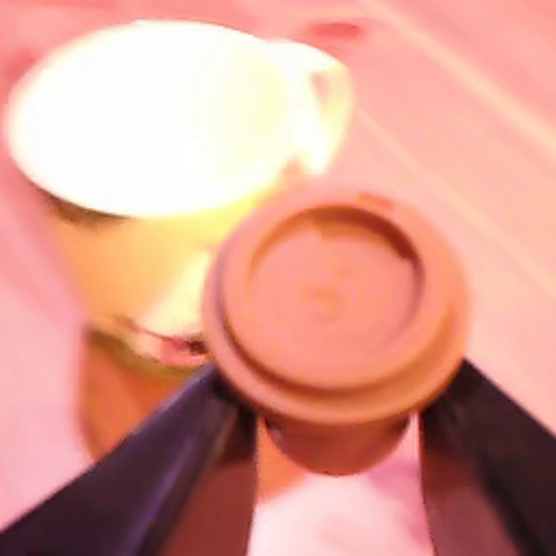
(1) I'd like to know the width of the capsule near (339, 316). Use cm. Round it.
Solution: The capsule near (339, 316): about 3 cm.
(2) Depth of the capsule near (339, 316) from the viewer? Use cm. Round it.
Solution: 10 cm, roughly.
